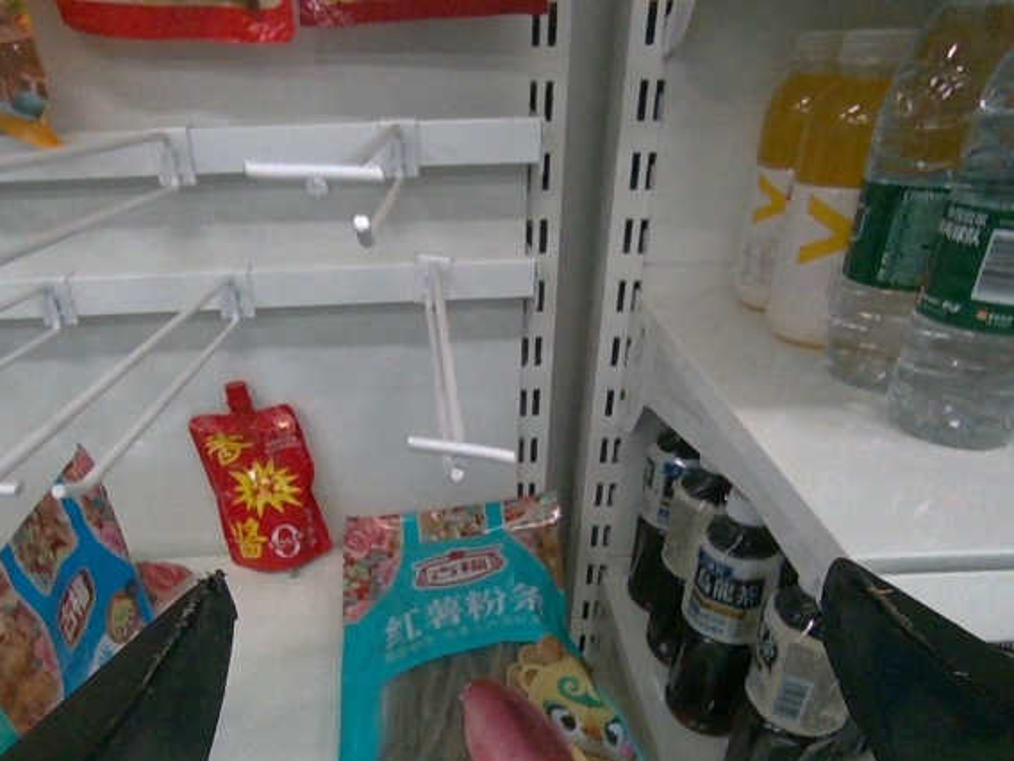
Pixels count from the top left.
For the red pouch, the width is 9cm.
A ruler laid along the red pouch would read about 18cm.
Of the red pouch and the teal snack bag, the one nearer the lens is the teal snack bag.
